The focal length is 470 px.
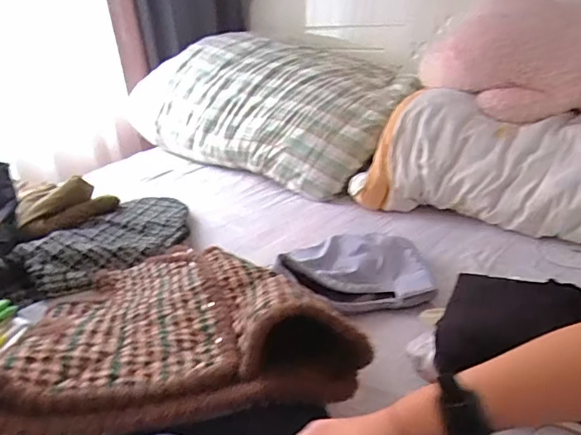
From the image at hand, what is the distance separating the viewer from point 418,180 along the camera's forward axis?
1.20 metres

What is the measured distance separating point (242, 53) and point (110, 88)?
675mm

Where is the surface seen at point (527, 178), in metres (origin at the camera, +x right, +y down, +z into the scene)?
(0.559, -0.093, 1.104)

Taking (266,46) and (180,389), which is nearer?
(180,389)

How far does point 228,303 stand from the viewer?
761 millimetres

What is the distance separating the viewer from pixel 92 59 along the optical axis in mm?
1971

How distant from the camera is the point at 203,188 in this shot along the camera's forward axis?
1.50 meters

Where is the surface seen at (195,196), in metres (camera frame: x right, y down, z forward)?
(-0.289, -0.064, 1.430)

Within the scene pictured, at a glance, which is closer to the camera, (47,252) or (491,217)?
(47,252)

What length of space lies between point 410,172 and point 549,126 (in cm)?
35.2

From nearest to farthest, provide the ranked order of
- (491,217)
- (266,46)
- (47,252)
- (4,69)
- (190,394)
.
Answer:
(190,394) → (47,252) → (491,217) → (266,46) → (4,69)

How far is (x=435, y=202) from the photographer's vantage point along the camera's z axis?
1.21 metres

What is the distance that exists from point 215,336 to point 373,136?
34.62 inches

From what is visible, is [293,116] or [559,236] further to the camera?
[293,116]

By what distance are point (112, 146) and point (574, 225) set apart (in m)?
1.83

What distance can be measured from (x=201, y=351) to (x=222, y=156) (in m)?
1.06

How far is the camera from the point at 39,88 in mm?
2012

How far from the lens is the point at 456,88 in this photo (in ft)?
4.26

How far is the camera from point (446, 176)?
1.17m

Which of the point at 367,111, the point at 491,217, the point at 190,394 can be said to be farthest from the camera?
the point at 367,111

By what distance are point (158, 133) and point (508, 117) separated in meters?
1.22

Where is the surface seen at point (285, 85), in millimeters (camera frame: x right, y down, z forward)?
(-18, -430, 1525)

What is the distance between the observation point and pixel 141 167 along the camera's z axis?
1740 mm
